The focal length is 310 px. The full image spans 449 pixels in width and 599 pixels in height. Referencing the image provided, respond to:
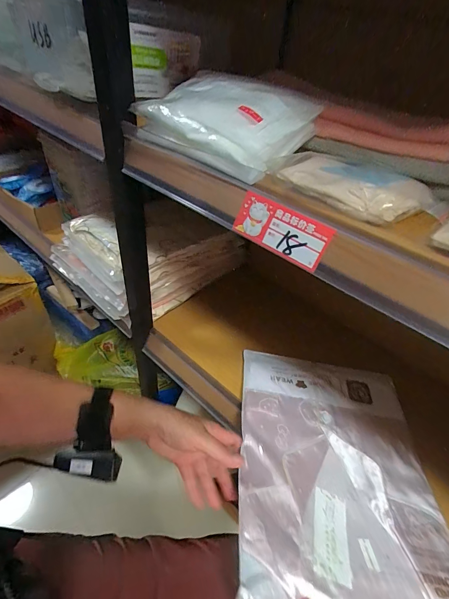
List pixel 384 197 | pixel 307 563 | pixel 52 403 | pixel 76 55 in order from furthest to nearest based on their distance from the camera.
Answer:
pixel 76 55
pixel 52 403
pixel 307 563
pixel 384 197

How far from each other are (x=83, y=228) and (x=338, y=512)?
0.625 m

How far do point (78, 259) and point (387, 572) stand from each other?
0.681 metres

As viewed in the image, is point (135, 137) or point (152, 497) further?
point (152, 497)

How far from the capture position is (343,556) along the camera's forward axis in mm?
331

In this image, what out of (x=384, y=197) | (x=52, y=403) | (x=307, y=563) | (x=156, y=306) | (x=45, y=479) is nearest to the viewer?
(x=384, y=197)

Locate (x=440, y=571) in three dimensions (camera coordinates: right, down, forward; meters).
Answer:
(0.237, 0.297, 0.341)

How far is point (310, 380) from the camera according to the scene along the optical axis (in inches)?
20.89

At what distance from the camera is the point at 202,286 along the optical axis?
68.3 cm

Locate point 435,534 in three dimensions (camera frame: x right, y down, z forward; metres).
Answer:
(0.256, 0.285, 0.378)

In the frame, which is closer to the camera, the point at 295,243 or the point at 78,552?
the point at 295,243

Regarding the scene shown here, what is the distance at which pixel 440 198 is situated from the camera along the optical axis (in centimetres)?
28.0

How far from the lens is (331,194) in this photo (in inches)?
10.02

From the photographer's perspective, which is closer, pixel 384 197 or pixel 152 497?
pixel 384 197

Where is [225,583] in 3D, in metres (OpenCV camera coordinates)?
(0.002, 0.329, 0.362)

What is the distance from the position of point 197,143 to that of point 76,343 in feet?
2.721

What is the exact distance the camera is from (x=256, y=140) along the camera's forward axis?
0.955 feet

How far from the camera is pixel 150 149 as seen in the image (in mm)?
340

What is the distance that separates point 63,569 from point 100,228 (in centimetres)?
51.7

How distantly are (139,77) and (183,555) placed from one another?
61.1 centimetres

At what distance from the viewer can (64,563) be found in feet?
1.214

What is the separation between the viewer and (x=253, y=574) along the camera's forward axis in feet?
0.970

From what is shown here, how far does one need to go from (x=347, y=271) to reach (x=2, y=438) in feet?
1.310
